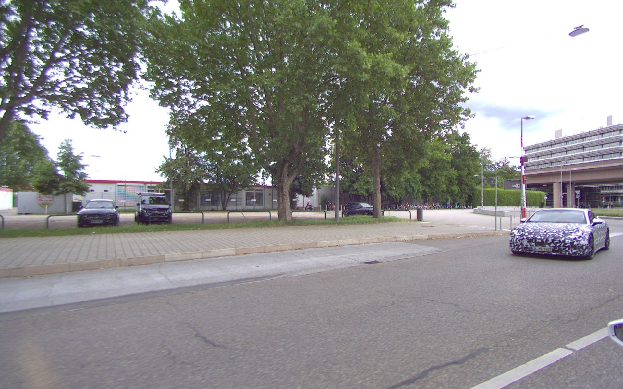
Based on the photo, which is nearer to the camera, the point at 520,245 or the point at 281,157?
the point at 520,245

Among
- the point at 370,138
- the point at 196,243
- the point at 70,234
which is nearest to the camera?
the point at 196,243

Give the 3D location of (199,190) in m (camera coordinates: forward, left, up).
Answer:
(37.28, 13.38, 0.67)

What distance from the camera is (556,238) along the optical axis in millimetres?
9195

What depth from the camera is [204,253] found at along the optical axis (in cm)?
914

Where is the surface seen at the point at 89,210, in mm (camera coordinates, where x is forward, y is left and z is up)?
(17023, 11983, -710)

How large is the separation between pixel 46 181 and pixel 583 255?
129 feet

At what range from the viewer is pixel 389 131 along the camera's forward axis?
2184cm

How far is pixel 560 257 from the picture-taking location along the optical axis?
8701 millimetres

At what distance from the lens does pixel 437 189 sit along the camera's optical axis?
56.9 meters

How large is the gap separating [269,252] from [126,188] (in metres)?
33.5

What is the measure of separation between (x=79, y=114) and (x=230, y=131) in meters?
10.9

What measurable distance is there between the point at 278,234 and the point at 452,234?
8.48 metres

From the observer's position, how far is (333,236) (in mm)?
12106

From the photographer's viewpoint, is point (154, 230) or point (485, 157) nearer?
point (154, 230)

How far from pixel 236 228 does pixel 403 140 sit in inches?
580

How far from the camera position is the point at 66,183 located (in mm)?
29200

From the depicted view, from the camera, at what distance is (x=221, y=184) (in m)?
37.3

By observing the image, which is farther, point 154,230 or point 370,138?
point 370,138

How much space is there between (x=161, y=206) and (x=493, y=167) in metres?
74.9

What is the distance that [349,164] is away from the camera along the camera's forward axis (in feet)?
153

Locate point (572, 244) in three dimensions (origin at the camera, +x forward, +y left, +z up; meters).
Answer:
(8.96, -7.26, -1.30)

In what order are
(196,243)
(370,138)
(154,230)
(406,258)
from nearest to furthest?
(406,258) < (196,243) < (154,230) < (370,138)
